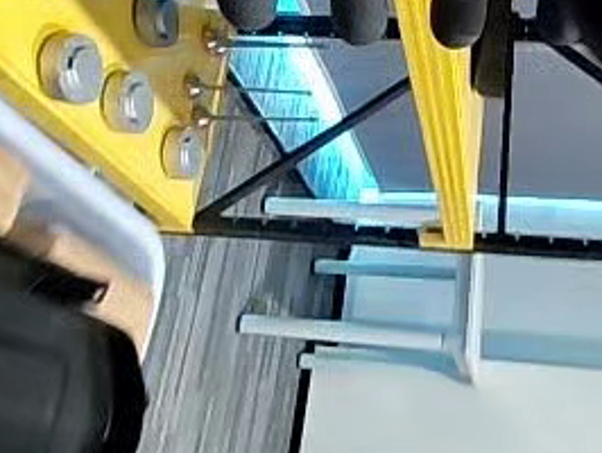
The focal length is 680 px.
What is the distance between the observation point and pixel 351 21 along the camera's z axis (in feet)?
0.621

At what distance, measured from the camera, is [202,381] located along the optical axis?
1650 millimetres

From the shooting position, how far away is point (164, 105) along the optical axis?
3.107 feet

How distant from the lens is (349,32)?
0.194 meters

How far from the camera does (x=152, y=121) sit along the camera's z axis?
3.020 ft
